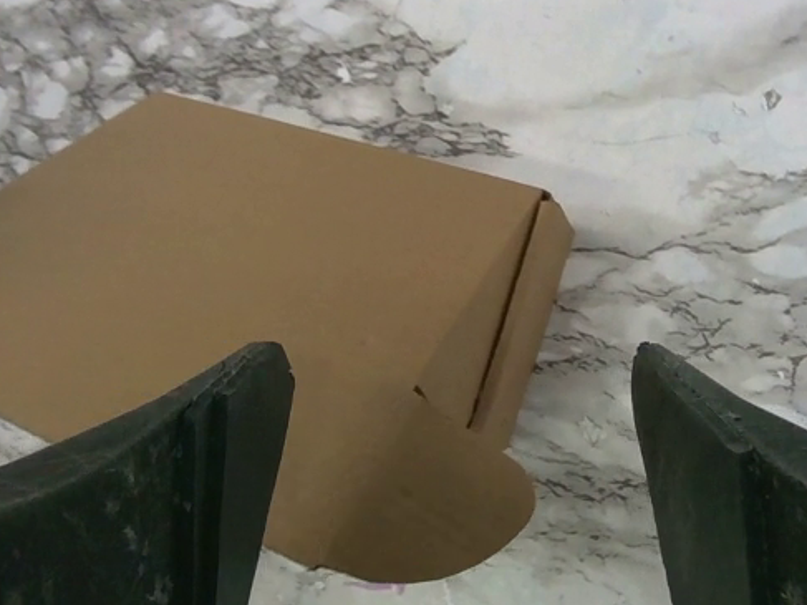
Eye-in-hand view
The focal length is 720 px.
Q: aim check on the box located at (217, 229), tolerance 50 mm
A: No.
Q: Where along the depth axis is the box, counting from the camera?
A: Around 226 mm.
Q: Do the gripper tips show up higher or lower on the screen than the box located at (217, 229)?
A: Lower.
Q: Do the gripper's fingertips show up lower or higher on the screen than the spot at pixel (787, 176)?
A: Lower.
